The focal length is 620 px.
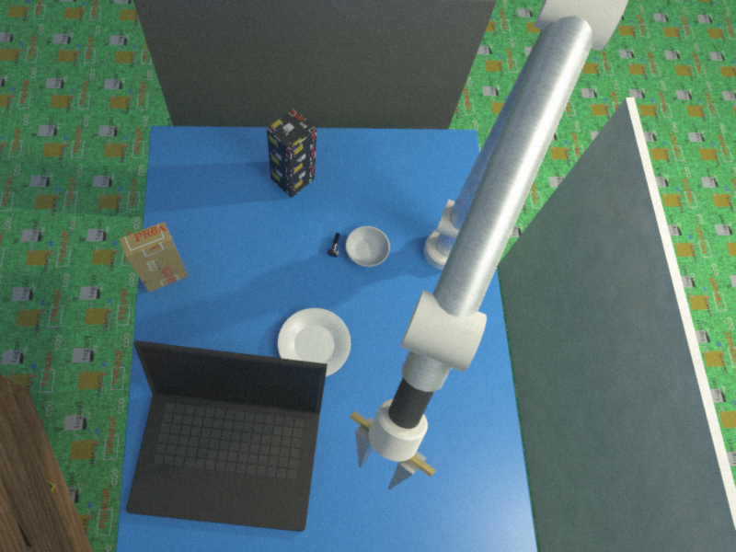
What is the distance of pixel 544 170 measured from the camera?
253.8cm

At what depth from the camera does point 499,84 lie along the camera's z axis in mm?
2679

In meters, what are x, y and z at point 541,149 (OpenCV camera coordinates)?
(0.182, -0.132, 0.650)

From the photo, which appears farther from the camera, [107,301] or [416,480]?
[107,301]

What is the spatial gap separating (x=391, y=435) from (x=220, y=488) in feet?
1.74

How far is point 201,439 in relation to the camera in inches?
45.88

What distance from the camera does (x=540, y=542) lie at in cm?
199.6

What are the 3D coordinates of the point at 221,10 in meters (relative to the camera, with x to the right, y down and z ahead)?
(-0.321, -0.580, 1.357)

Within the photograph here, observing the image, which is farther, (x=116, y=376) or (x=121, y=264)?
(x=121, y=264)

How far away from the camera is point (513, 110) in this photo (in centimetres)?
65.5

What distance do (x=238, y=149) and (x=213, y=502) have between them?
760 millimetres

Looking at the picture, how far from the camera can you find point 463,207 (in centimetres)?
112.1

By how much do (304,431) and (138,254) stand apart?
1.479 feet

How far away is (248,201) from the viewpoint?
1373mm

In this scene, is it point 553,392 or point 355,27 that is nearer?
point 355,27

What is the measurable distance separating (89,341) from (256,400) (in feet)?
3.85

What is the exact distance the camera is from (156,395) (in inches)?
46.76
